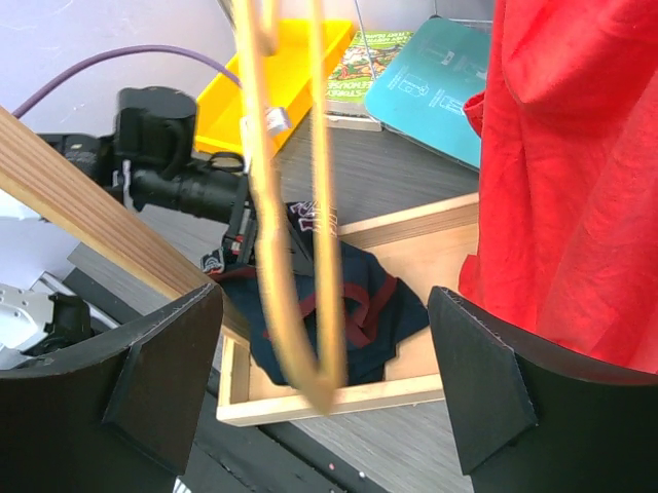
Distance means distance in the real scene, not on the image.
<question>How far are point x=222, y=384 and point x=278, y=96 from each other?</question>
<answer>Just about 615 millimeters.</answer>
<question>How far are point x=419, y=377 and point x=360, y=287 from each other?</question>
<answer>Just about 120 millimeters.</answer>
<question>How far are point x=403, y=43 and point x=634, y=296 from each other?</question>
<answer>Just about 646 millimeters.</answer>
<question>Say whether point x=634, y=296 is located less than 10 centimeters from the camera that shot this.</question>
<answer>Nope.</answer>
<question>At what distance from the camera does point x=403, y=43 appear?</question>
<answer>Looks like 741 millimeters.</answer>
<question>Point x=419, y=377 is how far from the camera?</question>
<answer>Estimated at 428 millimeters.</answer>
